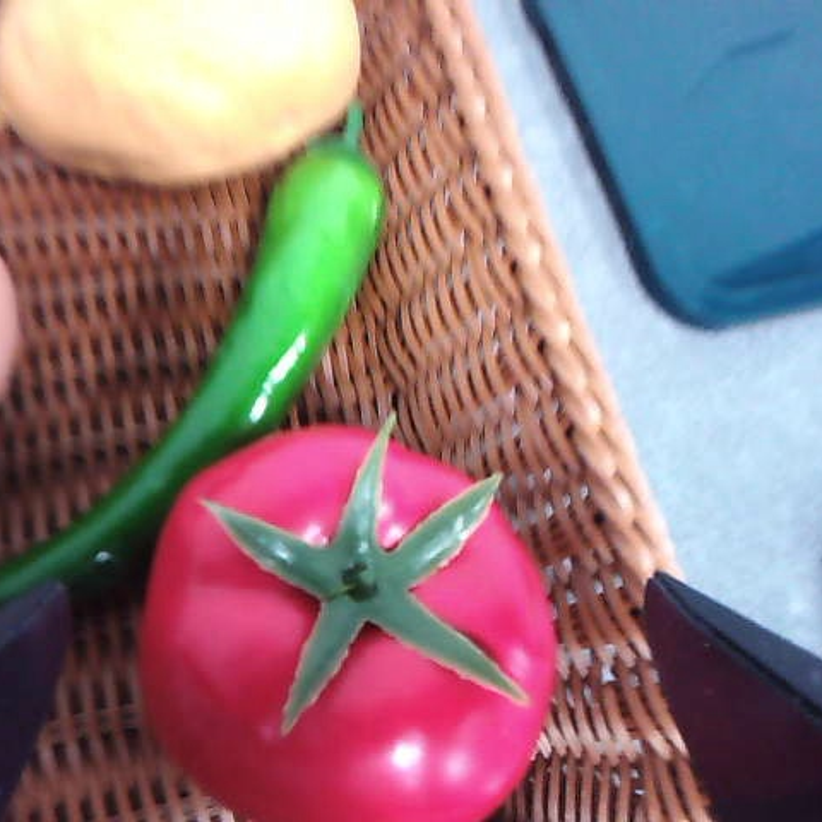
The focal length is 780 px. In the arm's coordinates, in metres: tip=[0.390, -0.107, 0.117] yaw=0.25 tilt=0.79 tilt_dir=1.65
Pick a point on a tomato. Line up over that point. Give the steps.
Tomato: pixel (350, 625)
Where the gripper would land: (357, 608)
Error right in the image ≈ -0.002 m
Error up in the image ≈ -0.003 m
Image right, in the arm's axes = (cos(yaw), sin(yaw)) = (cos(0.25), sin(0.25)) = (0.969, 0.247)
Image up, in the arm's axes = (-sin(yaw), cos(yaw)) = (-0.247, 0.969)
Move = error right × image right + error up × image up = -0.002 × (0.969, 0.247) + (-0.003) × (-0.247, 0.969) = (-0.001, -0.003) m
Target = tip + move = (0.390, -0.107) + (-0.001, -0.003) = (0.389, -0.110) m
Distance to move = √((-0.001)² + (-0.003)²) = 0.003 m
Already lined up (within 0.02 m)? 0.003 < 0.02, so yes
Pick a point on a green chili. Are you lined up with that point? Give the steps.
Green chili: pixel (262, 341)
Where the gripper would land: (357, 608)
Error right in the image ≈ -0.017 m
Error up in the image ≈ 0.069 m
Image right, in the arm's axes = (cos(yaw), sin(yaw)) = (cos(0.25), sin(0.25)) = (0.969, 0.247)
Image up, in the arm's axes = (-sin(yaw), cos(yaw)) = (-0.247, 0.969)
Move = error right × image right + error up × image up = -0.017 × (0.969, 0.247) + 0.069 × (-0.247, 0.969) = (-0.034, 0.063) m
Target = tip + move = (0.390, -0.107) + (-0.034, 0.063) = (0.356, -0.044) m
Distance to move = √((-0.034)² + 0.063²) = 0.072 m
Lined up (within 0.02 m)? 0.072 ≥ 0.02, so no
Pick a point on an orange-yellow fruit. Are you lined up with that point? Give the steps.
Orange-yellow fruit: pixel (172, 77)
Where the gripper would land: (357, 608)
Error right in the image ≈ -0.042 m
Error up in the image ≈ 0.122 m
Image right, in the arm's axes = (cos(yaw), sin(yaw)) = (cos(0.25), sin(0.25)) = (0.969, 0.247)
Image up, in the arm's axes = (-sin(yaw), cos(yaw)) = (-0.247, 0.969)
Move = error right × image right + error up × image up = -0.042 × (0.969, 0.247) + 0.122 × (-0.247, 0.969) = (-0.071, 0.108) m
Target = tip + move = (0.390, -0.107) + (-0.071, 0.108) = (0.319, 0.001) m
Distance to move = √((-0.071)² + 0.108²) = 0.129 m
Lined up (within 0.02 m)? 0.129 ≥ 0.02, so no
